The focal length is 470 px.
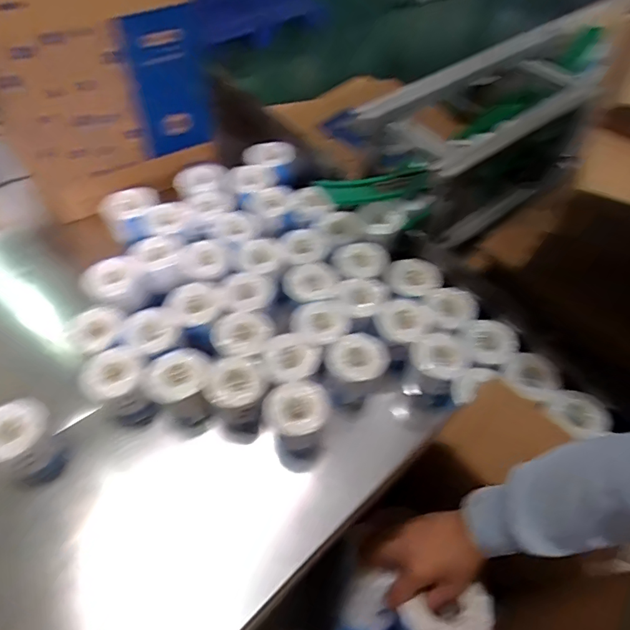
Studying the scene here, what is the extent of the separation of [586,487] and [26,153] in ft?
3.799

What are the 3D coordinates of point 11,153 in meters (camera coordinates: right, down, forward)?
(-0.688, -0.367, 1.075)

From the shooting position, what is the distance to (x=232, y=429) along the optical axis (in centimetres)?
90.4

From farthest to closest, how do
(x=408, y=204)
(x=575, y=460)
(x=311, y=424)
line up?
(x=408, y=204) > (x=311, y=424) > (x=575, y=460)

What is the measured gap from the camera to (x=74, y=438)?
0.873 metres

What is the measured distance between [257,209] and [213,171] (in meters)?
0.154

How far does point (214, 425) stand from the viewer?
903 mm

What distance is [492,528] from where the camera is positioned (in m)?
0.470

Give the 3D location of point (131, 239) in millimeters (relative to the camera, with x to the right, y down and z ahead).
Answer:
(-396, -162, 1021)

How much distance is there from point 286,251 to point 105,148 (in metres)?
0.472

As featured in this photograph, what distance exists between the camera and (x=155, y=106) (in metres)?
1.059

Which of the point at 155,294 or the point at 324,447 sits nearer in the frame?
the point at 324,447

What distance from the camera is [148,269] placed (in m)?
0.959

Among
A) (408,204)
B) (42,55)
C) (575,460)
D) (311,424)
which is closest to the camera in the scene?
(575,460)

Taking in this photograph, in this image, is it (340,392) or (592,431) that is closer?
(592,431)

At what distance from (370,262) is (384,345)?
0.198 meters

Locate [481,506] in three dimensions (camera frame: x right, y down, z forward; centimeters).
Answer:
(17.0, 19.6, 48.4)

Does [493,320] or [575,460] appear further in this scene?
[493,320]

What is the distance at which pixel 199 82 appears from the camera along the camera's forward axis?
3.706 ft

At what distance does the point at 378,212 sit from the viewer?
1036 mm

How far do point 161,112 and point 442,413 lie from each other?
0.894 meters

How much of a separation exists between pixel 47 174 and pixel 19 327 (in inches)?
38.40

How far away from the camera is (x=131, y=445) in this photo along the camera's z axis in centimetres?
91.3
